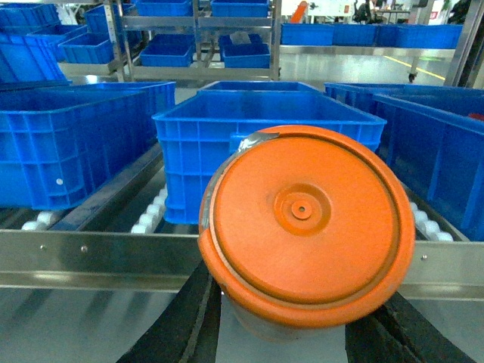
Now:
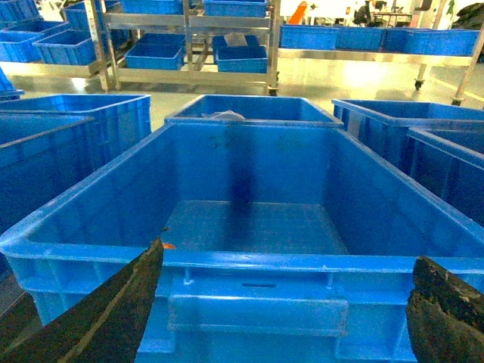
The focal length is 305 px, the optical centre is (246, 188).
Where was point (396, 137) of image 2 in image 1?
[366, 101]
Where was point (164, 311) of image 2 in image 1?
[225, 151]
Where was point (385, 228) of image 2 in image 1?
hidden
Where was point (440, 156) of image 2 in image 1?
[390, 108]
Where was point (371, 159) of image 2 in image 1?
[338, 104]
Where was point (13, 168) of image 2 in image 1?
[110, 115]
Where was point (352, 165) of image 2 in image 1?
[328, 114]
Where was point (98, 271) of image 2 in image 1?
[198, 126]
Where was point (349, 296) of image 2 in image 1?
hidden
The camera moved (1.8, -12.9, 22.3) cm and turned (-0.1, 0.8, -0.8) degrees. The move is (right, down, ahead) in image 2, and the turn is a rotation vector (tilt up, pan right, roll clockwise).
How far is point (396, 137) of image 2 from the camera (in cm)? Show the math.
Match in image 1: (366, 101)
Lens distortion: small
Without the rotation = (366, 101) rotated by (0.1, -0.8, 0.8) degrees = (362, 103)
Shift in x = 362 - 396 = -34 px
Pixels from centre = 362 - 246 = 116 px
Depth = (focal length * move right - pixels from centre * move ahead) / shift = (305 * 1.8 - 116 * 22.3) / (-34) = (549 - 2586.8) / (-34) = -2037.8 / (-34) = 59.9 cm
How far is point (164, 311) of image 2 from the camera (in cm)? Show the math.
Match in image 1: (225, 151)
Lens distortion: small
Without the rotation = (225, 151) rotated by (0.1, -0.8, 0.8) degrees = (221, 150)
Shift in y = 150 - 311 = -161 px
Pixels from centre = 150 - 188 = -38 px
Depth = (focal length * move down - pixels from centre * move ahead) / shift = (305 * (-12.9) - (-38) * 22.3) / (-161) = (-3934.5 - (-847.4)) / (-161) = -3087.1 / (-161) = 19.2 cm
